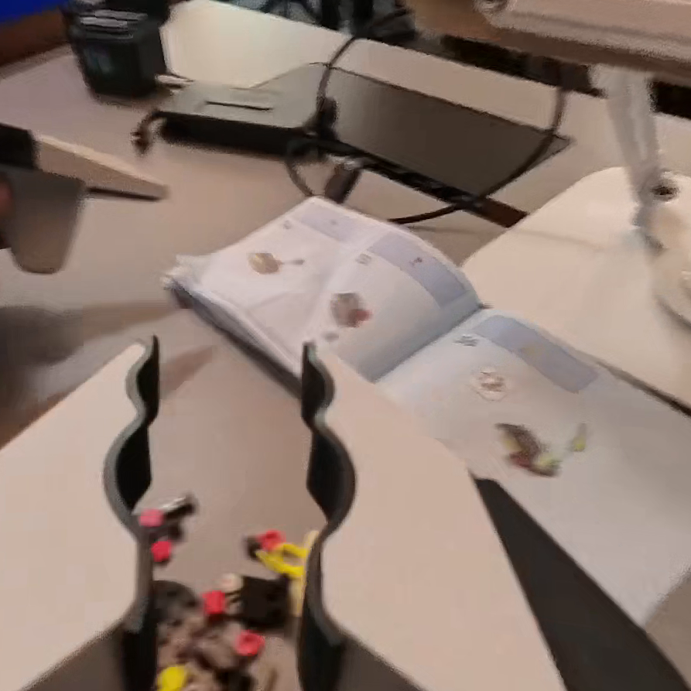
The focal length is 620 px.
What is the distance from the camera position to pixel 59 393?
28.4 cm

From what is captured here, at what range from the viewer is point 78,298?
339 millimetres

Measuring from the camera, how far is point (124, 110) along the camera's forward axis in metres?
0.532

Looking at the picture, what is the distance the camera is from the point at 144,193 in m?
0.290

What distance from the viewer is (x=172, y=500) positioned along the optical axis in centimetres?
24.1

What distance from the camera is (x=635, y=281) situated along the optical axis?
341 millimetres

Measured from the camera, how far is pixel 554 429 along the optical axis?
26.8 centimetres

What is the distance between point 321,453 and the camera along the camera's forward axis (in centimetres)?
10.5

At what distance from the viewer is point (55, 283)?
34.9cm
